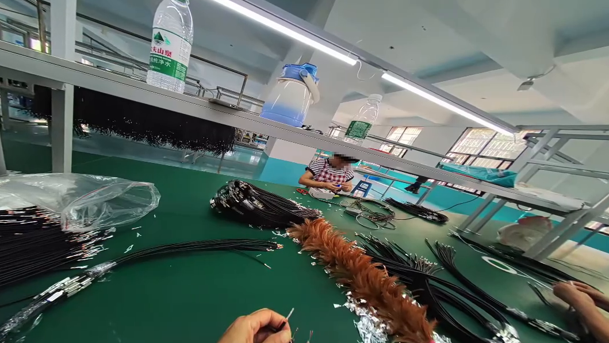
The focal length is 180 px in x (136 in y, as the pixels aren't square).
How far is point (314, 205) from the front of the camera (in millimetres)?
1051

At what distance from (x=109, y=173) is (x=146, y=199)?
54.1 cm

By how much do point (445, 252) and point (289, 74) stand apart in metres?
1.211

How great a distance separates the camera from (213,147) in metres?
1.865

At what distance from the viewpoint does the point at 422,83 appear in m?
1.073

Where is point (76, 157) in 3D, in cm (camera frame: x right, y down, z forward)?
(-103.9, -8.4, 72.3)

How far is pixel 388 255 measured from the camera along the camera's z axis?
0.703 meters

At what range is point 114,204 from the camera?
19.10 inches

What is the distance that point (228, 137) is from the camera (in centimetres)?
184.2

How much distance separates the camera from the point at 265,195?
2.574ft

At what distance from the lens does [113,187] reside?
0.443 metres

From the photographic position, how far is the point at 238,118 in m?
0.375

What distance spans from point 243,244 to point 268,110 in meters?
0.484

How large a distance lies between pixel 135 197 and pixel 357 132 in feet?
2.508

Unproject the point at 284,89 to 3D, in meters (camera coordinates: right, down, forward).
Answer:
(-0.054, -0.271, 0.463)

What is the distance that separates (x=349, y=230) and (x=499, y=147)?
34.278ft

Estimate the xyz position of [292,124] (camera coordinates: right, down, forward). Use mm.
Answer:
(-34, -163, 479)
